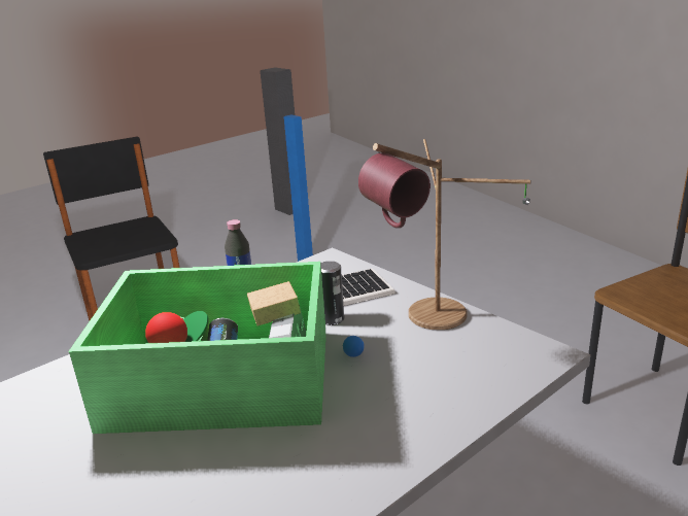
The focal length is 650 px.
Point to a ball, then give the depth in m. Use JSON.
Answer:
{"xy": [353, 346], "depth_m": 1.264}

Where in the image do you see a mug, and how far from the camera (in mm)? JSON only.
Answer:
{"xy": [405, 191], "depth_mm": 1208}

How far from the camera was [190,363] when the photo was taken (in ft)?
3.451

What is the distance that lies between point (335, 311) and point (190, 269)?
0.318 metres

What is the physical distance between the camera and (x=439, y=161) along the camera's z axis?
1266 millimetres

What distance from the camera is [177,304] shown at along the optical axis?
133.2 centimetres

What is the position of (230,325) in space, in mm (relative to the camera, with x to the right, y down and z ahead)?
(-207, 124, 1171)

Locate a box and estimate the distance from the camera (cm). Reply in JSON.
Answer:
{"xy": [273, 303], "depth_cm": 120.8}

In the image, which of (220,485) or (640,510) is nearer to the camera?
(220,485)

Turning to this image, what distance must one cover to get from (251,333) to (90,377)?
0.375 metres

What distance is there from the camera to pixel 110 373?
1.061 m

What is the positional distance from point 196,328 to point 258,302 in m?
0.125

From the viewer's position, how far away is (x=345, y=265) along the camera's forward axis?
167.8 centimetres

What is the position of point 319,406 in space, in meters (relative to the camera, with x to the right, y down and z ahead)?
(-0.041, 0.251, 1.088)

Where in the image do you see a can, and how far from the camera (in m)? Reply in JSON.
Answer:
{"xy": [333, 293], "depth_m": 1.368}

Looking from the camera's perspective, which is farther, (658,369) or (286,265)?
(658,369)

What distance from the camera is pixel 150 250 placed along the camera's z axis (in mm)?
2797

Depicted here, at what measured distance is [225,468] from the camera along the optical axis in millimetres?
1020

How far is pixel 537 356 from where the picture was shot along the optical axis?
1.255 m

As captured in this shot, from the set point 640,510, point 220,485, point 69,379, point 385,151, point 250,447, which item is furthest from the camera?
point 640,510

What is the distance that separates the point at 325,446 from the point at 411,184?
19.34 inches
